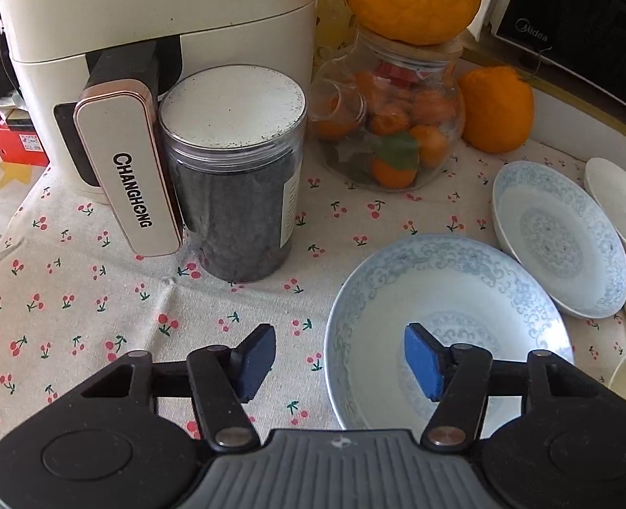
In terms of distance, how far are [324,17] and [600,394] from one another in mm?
351

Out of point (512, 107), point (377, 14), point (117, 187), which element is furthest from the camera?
point (512, 107)

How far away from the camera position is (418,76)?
0.744 feet

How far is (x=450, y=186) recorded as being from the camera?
0.306 m

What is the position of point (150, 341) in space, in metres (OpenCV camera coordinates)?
(-0.101, 0.054, 0.203)

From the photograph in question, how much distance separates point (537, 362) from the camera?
0.082m

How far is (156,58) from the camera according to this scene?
5.74 inches

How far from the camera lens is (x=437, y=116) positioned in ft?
0.864

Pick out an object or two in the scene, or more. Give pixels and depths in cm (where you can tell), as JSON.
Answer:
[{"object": "cream air fryer", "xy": [149, 29], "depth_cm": 14.2}, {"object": "dark-filled jar", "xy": [234, 180], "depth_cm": 15.7}, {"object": "microwave", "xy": [614, 15]}]

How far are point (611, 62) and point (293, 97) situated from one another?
0.373 metres

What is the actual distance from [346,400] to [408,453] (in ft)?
0.447

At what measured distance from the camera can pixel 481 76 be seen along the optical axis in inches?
12.03

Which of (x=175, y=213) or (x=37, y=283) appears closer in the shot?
(x=175, y=213)

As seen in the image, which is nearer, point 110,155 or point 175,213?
point 110,155

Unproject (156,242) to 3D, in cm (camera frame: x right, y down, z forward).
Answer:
(-9.2, -0.7, 19.8)

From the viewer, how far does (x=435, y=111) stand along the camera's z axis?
0.848 ft

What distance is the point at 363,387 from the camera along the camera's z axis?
20.2cm

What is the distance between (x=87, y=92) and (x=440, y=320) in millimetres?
238
